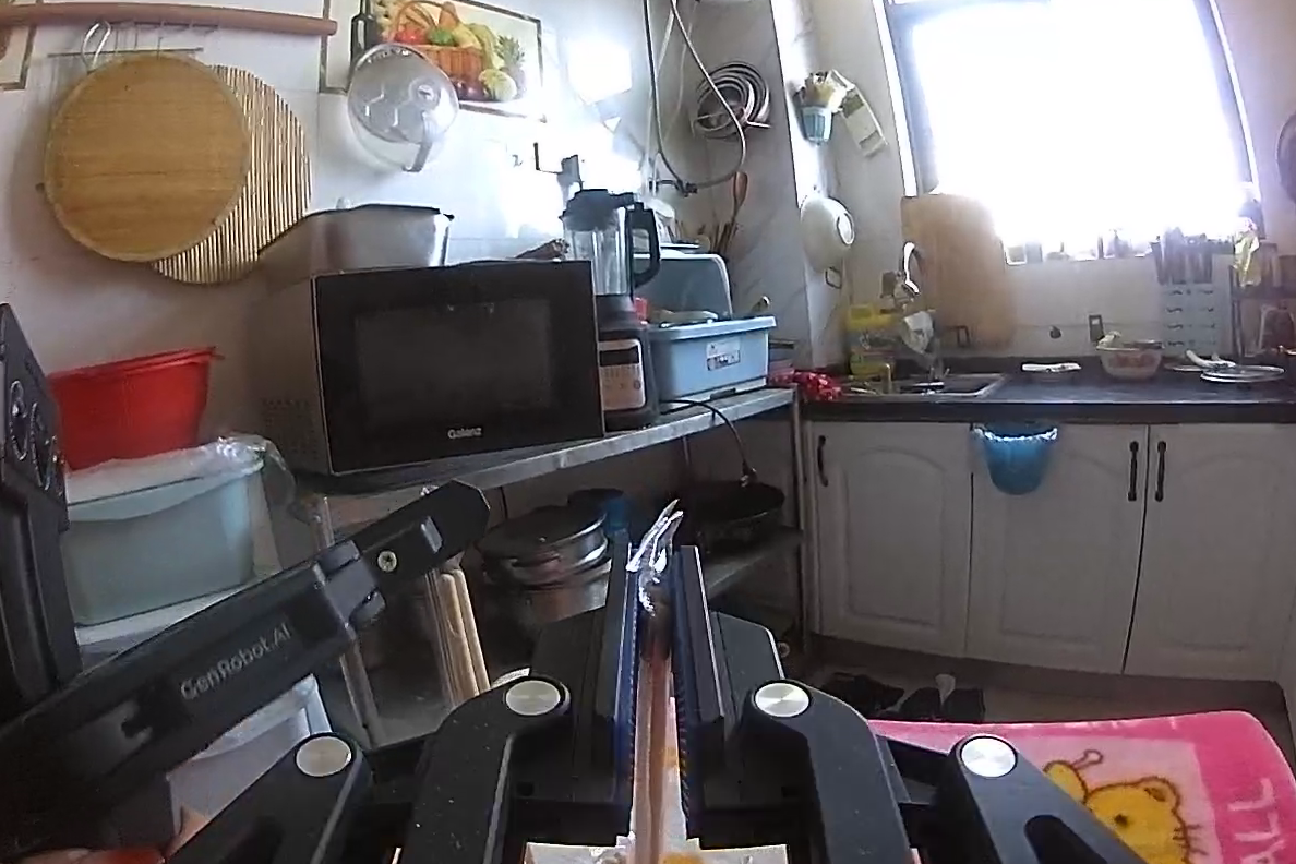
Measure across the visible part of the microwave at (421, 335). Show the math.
True span ≈ 25.0 cm
Endpoints: (414, 267), (435, 458)
Apparent span = √((435 − 414)² + (458 − 267)²) = 192 px
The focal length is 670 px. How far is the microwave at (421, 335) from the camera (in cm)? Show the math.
Depth = focal length × true span / apparent span = 670 × 25.0 / 192 = 87.2 cm
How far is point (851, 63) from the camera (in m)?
1.936
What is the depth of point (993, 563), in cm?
134.6
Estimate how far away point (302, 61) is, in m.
1.027
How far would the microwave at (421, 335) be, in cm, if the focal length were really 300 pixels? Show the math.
Depth = focal length × true span / apparent span = 300 × 25.0 / 192 = 39.1 cm
